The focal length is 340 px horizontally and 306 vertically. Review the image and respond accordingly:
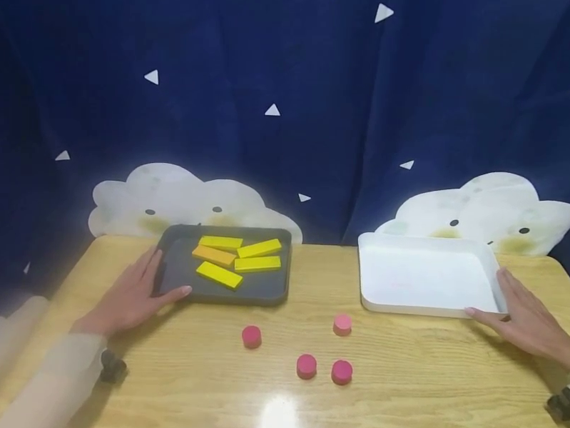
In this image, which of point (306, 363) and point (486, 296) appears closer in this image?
point (306, 363)

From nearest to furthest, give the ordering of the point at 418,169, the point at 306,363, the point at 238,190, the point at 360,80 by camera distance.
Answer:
the point at 360,80
the point at 306,363
the point at 418,169
the point at 238,190

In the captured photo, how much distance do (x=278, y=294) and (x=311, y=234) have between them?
161 mm

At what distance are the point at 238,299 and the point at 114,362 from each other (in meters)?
0.21

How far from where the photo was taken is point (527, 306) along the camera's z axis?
53.8cm

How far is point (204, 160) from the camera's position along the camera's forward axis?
0.61 m

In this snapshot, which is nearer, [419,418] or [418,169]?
[419,418]

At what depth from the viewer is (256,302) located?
0.64 meters

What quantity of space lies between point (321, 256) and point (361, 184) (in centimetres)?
20.5

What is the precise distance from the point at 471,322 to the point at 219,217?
1.699 ft

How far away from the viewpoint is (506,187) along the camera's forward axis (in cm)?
59.2

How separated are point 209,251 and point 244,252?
0.230ft

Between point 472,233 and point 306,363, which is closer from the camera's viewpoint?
point 306,363

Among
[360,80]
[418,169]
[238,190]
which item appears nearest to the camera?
[360,80]

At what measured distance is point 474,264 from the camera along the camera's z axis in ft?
2.21

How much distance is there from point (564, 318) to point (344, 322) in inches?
15.69

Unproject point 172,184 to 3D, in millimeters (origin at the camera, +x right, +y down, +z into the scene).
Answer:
(-208, -60, 642)

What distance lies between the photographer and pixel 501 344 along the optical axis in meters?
0.56

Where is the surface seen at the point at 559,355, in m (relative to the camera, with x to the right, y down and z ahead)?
(0.376, 0.217, 0.459)

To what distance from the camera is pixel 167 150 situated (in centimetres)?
60.4

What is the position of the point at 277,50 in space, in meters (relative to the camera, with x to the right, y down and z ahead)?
(-0.010, -0.248, 0.458)

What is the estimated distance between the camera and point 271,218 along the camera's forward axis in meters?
0.71

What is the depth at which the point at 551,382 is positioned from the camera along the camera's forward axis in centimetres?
50.5
